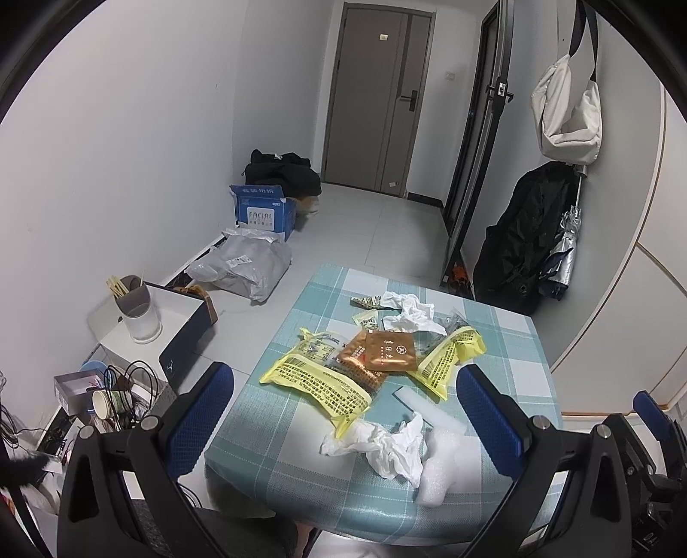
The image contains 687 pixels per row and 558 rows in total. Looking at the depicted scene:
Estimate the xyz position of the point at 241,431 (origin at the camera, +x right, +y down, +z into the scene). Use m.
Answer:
(-0.103, 0.140, 0.228)

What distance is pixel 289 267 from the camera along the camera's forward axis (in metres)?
1.203

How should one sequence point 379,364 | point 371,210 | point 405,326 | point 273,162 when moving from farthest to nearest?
1. point 371,210
2. point 273,162
3. point 405,326
4. point 379,364

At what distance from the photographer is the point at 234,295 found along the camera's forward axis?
1.004 m

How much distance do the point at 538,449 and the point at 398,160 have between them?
2534 mm

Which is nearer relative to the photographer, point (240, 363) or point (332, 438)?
point (332, 438)

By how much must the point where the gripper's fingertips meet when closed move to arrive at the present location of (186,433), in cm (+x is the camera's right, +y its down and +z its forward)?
(-4.9, 0.9, -6.6)

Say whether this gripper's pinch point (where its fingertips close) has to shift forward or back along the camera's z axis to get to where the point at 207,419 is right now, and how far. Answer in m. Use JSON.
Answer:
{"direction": "back", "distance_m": 0.052}

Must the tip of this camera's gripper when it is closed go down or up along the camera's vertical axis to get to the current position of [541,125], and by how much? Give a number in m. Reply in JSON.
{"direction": "up", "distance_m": 0.392}

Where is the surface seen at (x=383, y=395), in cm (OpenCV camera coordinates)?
(4.6, 11.8, 28.8)

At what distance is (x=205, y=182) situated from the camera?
0.965 meters

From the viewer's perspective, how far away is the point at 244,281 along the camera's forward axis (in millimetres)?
923

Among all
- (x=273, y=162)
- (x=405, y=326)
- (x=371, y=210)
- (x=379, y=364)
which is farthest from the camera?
(x=371, y=210)

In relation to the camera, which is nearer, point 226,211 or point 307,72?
point 226,211

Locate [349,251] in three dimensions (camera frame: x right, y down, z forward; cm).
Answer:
(3.2, -22.2, 140.0)

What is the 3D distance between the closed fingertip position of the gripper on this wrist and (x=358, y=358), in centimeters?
17.9

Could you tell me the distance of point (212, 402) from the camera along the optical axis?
8.4 centimetres

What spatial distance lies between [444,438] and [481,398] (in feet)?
0.644

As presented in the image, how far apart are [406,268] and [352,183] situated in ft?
4.834

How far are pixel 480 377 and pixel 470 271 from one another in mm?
1229

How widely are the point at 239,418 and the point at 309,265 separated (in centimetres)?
103.6

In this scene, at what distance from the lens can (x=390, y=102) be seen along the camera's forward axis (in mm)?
1885

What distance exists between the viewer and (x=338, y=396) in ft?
0.796

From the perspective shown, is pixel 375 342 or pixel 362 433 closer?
pixel 362 433

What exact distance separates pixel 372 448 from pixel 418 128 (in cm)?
247.0

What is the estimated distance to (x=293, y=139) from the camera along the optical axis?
1.741 metres

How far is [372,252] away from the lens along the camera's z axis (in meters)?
1.421
